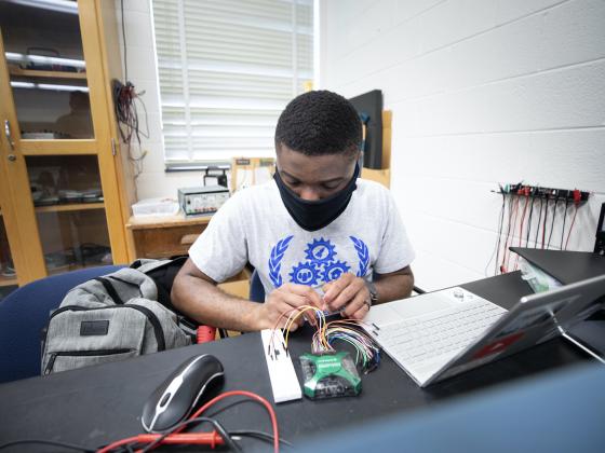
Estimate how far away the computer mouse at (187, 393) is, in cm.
46.0
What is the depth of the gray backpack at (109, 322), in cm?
67.9
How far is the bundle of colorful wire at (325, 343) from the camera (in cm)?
63.7
